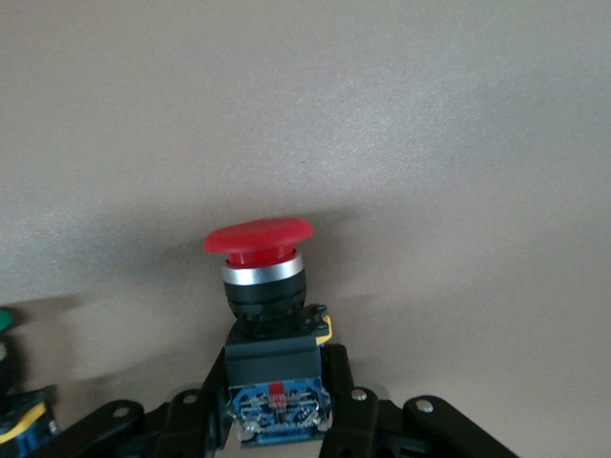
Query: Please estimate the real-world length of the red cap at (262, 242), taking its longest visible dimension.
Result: 37 millimetres
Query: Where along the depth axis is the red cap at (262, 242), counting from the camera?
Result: 129 millimetres
